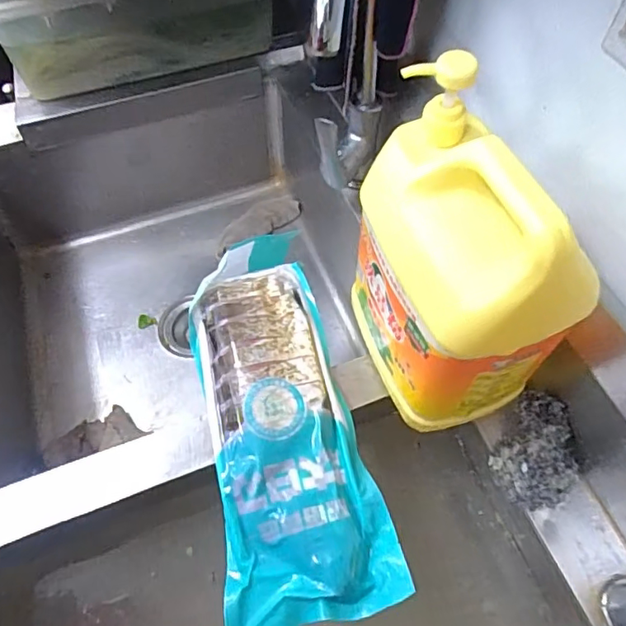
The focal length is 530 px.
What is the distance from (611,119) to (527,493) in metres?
0.334

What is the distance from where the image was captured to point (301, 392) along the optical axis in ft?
1.769

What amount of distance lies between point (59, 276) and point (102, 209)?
14.5 centimetres

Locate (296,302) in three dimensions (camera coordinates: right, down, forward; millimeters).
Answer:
(-19, -13, 601)

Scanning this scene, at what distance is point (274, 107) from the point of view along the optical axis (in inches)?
34.35

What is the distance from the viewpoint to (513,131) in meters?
0.504

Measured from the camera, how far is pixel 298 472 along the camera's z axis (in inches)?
19.86

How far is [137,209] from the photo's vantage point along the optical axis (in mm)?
975

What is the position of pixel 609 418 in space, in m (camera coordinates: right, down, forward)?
(0.279, 0.098, 0.509)

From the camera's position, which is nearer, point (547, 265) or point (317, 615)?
point (547, 265)

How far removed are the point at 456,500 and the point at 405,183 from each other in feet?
1.269

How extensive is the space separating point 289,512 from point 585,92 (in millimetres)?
441

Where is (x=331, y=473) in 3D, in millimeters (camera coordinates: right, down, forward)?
(16, 148, 503)

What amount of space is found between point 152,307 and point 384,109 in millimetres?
520

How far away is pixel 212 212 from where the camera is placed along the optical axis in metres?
0.990

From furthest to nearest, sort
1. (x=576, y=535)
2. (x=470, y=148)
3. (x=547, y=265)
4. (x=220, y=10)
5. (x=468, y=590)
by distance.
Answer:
(x=220, y=10)
(x=468, y=590)
(x=576, y=535)
(x=470, y=148)
(x=547, y=265)

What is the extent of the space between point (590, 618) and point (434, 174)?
0.415 metres

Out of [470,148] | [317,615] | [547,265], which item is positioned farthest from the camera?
[317,615]

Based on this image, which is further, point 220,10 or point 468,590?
point 220,10

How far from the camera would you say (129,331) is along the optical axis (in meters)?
0.890

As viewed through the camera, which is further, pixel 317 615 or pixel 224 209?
pixel 224 209

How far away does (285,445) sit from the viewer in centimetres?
51.2

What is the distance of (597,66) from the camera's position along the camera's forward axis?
15.88 inches
